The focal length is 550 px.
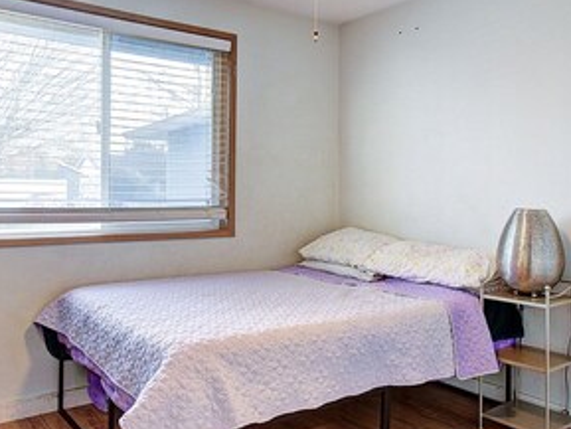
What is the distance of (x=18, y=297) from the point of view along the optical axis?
2659mm

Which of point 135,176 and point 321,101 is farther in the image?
point 321,101

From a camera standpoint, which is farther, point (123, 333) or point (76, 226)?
point (76, 226)

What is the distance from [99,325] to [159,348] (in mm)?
515

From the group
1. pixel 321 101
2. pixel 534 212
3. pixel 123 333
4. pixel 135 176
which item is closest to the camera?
pixel 123 333

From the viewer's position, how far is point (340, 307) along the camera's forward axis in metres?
2.35

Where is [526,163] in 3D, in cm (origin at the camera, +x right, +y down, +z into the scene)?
(123, -27, 277)

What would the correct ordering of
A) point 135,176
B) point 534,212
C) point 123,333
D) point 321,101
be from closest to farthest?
point 123,333, point 534,212, point 135,176, point 321,101

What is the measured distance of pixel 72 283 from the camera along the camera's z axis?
280cm

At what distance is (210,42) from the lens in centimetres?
322

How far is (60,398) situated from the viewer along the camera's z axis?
9.02 feet

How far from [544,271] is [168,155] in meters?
2.04

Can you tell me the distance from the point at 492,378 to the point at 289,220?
5.03 feet

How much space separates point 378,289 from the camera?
2.74 metres

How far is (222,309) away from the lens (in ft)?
7.40

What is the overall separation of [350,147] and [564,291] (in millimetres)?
1719

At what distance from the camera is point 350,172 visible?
3.82 m

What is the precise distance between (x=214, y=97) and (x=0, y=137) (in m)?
1.20

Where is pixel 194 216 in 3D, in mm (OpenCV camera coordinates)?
(-531, 7, 3236)

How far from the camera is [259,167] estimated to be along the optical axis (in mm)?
3477

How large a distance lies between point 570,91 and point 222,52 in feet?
6.32

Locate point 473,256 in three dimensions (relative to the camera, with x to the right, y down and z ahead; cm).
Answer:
(94, 20, 274)

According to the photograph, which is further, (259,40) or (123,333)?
(259,40)
